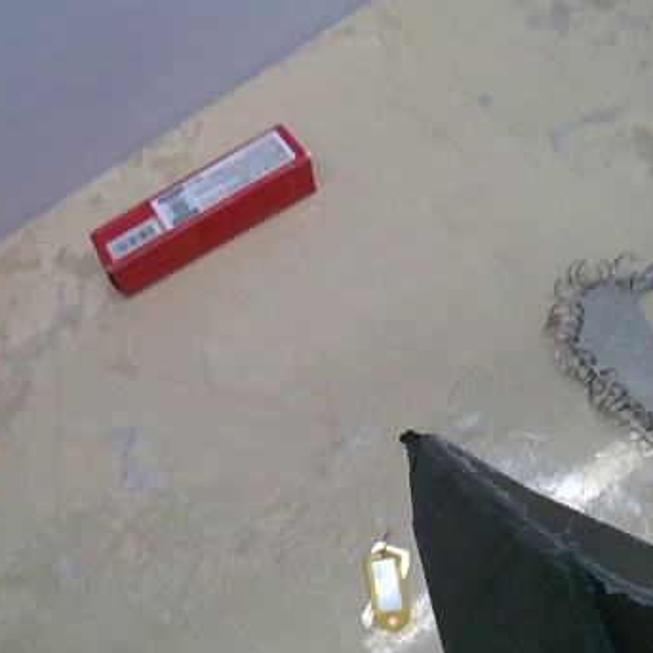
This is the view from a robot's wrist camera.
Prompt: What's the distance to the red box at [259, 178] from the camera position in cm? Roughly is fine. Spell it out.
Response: Sixty centimetres.

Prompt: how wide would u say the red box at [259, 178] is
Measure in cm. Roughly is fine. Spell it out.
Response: Six centimetres.

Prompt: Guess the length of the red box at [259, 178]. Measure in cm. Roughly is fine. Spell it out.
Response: Eighteen centimetres.

